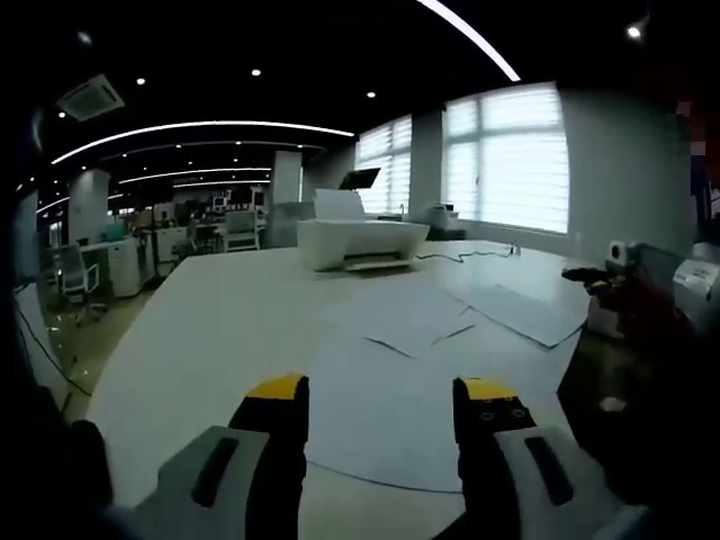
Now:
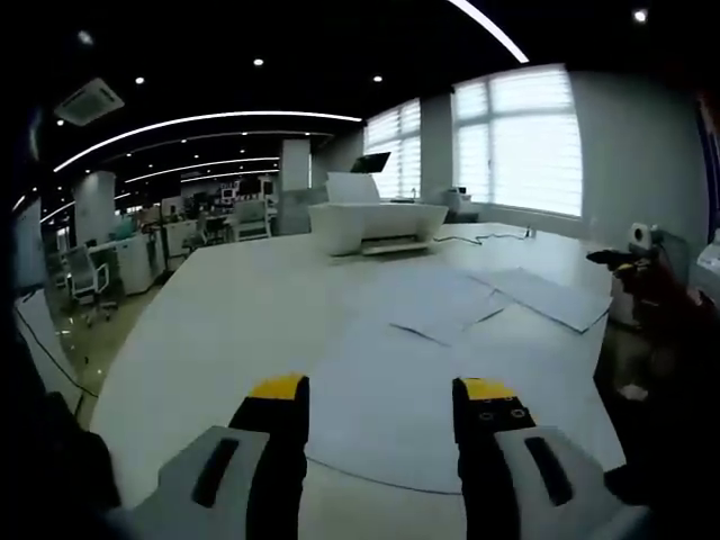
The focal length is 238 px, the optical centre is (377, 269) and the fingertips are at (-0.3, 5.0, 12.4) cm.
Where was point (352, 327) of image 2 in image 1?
[330, 339]
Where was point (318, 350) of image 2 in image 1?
[299, 358]
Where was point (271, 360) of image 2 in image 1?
[257, 367]
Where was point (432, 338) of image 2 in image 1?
[401, 351]
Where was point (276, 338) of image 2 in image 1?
[261, 346]
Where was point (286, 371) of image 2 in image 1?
[282, 373]
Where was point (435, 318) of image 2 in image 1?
[408, 333]
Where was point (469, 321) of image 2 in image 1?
[440, 336]
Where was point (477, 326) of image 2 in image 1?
[446, 341]
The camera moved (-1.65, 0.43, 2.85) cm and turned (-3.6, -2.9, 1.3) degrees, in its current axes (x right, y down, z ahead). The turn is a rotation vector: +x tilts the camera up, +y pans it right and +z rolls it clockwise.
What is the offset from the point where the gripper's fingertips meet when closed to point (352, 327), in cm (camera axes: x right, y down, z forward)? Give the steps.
In image 1: (330, 339)
Lens distortion: small
With the camera's turn undone = (330, 339) rotated by (3.6, 2.9, -1.3) degrees = (344, 323)
Shift in x = 344 − 352 = -8 px, too small to triangulate
Depth ≈ 30.4 cm
Right of the camera ≈ -3.2 cm
Down from the camera ≈ 7.7 cm
Offset = (right, down, depth) − fingertips = (-3.2, 7.7, 30.4) − (-0.3, 5.0, 12.4) = (-2.9, 2.7, 18.0) cm
Would the fingertips close on that exact spot? no
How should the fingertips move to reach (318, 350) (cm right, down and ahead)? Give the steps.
In image 1: (299, 358)
Lens distortion: small
With the camera's turn undone = (299, 358) rotated by (3.6, 2.9, -1.3) degrees = (315, 342)
Shift in y = 342 − 350 = -8 px, too small to triangulate
Depth ≈ 25.3 cm
Right of the camera ≈ -6.6 cm
Down from the camera ≈ 9.2 cm
Offset = (right, down, depth) − fingertips = (-6.6, 9.2, 25.3) − (-0.3, 5.0, 12.4) = (-6.3, 4.2, 12.9) cm
Would the fingertips close on that exact spot? no
